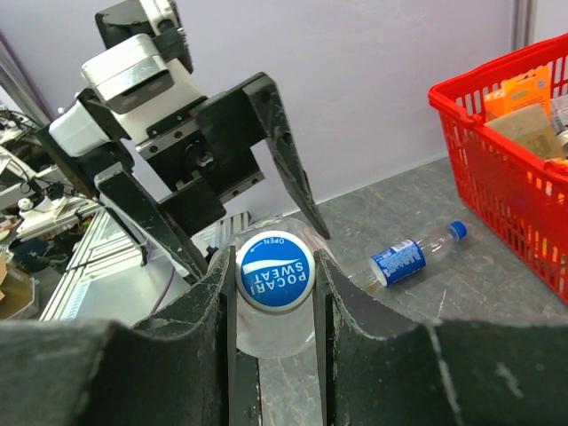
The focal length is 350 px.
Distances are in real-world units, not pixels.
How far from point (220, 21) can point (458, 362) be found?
0.761 metres

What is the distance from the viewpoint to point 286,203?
0.929 metres

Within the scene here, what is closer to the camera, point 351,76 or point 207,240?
point 351,76

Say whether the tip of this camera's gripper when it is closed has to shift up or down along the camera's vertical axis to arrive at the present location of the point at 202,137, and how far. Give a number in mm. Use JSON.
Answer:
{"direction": "up", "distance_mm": 75}

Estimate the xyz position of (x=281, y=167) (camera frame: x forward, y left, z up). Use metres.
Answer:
(0.257, 0.001, 0.035)

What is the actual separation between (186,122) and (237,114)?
3.6 cm

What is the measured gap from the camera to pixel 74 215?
1286mm

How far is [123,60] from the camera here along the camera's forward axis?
0.190 m

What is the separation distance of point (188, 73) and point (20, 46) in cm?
64.5

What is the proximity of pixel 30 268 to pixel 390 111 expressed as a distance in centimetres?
289.8

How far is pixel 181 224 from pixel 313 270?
0.598 feet

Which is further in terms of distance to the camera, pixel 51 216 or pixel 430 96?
pixel 51 216

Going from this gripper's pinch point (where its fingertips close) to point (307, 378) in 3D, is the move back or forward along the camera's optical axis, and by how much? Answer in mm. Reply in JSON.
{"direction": "back", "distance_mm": 96}

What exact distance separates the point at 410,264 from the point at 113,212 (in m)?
0.699

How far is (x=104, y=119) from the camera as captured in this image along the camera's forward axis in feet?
1.150

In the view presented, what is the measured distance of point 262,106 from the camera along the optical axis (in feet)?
0.779

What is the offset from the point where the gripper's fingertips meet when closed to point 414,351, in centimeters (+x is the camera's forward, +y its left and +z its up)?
(-11.7, -1.5, 0.4)

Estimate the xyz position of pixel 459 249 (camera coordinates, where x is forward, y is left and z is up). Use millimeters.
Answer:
(616, -315, -63)

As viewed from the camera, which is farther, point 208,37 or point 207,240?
point 207,240

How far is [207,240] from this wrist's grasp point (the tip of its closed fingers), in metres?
0.744

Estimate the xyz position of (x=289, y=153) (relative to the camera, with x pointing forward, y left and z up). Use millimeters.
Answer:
(255, -5, 44)

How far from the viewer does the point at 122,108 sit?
0.214 meters

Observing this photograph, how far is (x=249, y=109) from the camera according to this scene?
0.822 ft

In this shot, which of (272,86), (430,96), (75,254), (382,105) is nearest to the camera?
(272,86)

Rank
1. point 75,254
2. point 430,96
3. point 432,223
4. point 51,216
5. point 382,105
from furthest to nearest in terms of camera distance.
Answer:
point 51,216
point 75,254
point 382,105
point 432,223
point 430,96

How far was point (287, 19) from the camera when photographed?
0.683 m

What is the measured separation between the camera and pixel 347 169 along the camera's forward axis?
898mm
